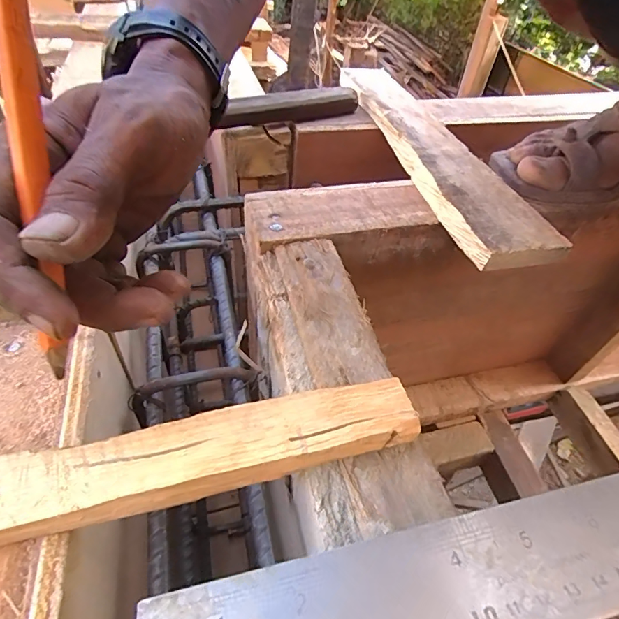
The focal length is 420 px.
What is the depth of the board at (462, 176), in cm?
39.7
